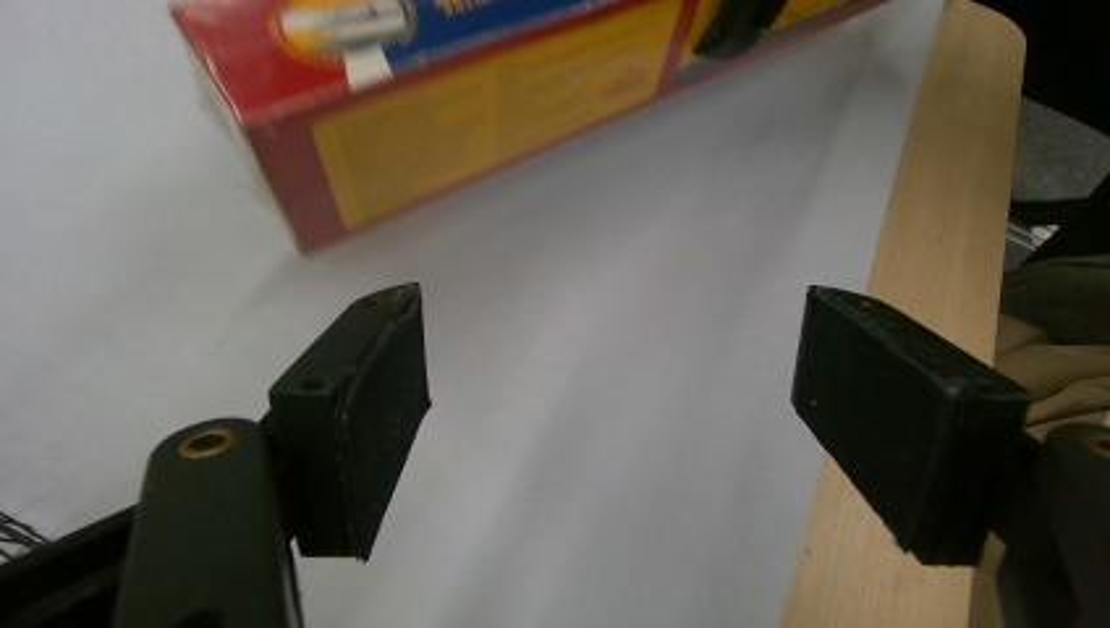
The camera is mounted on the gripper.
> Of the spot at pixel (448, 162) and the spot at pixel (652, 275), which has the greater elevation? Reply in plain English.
Of the spot at pixel (448, 162) and the spot at pixel (652, 275), the spot at pixel (448, 162) is higher.
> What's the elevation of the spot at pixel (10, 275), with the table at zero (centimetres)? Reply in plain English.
Measured up from the table, the spot at pixel (10, 275) is at 0.0 centimeters.
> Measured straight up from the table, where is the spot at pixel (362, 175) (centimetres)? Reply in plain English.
Relative to the table, the height of the spot at pixel (362, 175) is 5.0 centimeters.
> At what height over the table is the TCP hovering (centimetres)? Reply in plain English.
The tool tip's height over the table is 10.2 centimeters.
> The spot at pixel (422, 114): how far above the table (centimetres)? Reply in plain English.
The spot at pixel (422, 114) is 6.6 centimeters above the table.
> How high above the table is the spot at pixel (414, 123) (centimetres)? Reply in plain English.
Relative to the table, the height of the spot at pixel (414, 123) is 6.4 centimeters.
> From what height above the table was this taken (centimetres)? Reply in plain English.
The lens's height over the table is 20.1 centimeters.
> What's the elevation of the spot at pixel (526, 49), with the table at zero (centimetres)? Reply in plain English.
Relative to the table, the height of the spot at pixel (526, 49) is 7.7 centimeters.
